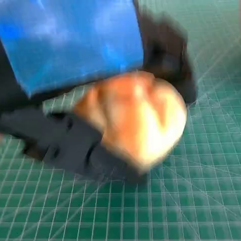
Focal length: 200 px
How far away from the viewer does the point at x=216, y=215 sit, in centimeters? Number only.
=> 12.1
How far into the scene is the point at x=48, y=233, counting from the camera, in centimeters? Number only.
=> 12.9
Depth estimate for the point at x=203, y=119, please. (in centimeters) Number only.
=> 16.8
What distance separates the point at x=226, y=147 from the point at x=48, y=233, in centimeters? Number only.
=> 14.0
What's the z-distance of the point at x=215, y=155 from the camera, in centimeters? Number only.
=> 14.7
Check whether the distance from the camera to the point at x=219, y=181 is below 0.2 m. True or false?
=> true
